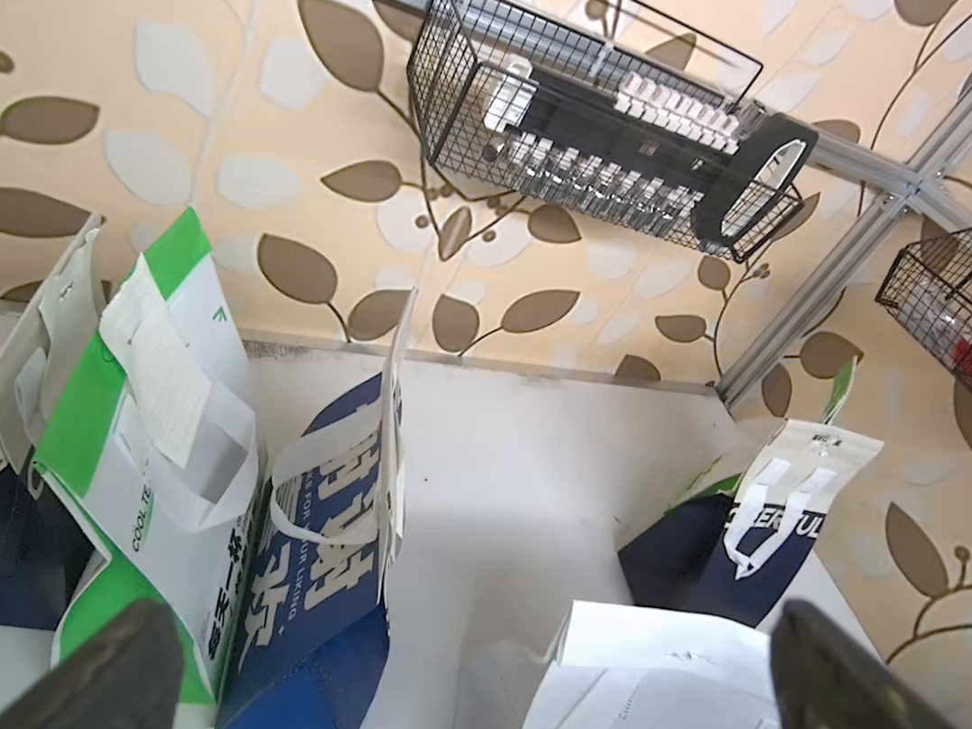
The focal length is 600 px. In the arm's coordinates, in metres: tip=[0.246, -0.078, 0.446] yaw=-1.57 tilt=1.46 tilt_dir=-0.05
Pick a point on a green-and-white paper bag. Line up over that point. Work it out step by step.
Green-and-white paper bag: pixel (109, 442)
Spot straight below the gripper: below the image
Gap right in the image ≈ -0.120 m
Gap up in the image ≈ 0.168 m
Image right, in the arm's axes = (cos(yaw), sin(yaw)) = (cos(-1.57), sin(-1.57)) = (0.001, -1.000)
Image up, in the arm's axes = (-sin(yaw), cos(yaw)) = (1.000, 0.001)
Move = gap right × image right + gap up × image up = -0.120 × (0.001, -1.000) + 0.168 × (1.000, 0.001) = (0.168, 0.120) m
Target = tip + move = (0.246, -0.078) + (0.168, 0.120) = (0.414, 0.042) m
Distance to move = √(0.168² + 0.120²) = 0.206 m
Lined up already (within 0.02 m)? 0.206 ≥ 0.02, so no
